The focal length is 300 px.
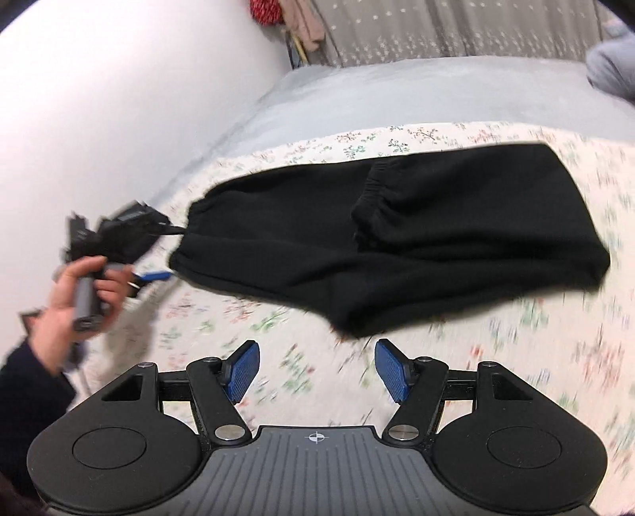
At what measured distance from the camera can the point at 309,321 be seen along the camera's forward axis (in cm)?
28.1

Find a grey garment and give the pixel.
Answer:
[611,67]

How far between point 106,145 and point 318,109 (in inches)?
43.96

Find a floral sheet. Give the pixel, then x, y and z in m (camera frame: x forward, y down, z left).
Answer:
(535, 337), at (0.185, 0.049, -0.167)

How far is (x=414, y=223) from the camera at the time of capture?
0.959 feet

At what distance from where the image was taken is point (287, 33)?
1761 millimetres

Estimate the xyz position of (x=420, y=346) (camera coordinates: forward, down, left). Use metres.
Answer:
(0.220, 0.056, -0.078)

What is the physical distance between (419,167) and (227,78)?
1860 millimetres

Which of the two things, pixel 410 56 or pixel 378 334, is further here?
pixel 410 56

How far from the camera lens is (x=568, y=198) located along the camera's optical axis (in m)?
0.235

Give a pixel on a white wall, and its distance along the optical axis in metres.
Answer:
(118, 99), 1.046 metres

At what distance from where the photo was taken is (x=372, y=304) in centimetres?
24.8

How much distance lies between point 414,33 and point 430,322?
2158 millimetres

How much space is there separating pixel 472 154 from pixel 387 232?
15.5cm

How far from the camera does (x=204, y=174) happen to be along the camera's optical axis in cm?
66.5

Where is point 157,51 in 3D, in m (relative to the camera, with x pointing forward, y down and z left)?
(1.118, -1.271, 0.929)

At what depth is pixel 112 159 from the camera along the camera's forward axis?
1.119 meters

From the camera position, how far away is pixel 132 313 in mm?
396

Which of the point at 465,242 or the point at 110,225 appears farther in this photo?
the point at 110,225

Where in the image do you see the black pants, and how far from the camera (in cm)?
(389, 237), 27.4 cm

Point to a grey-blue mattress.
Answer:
(377, 91)
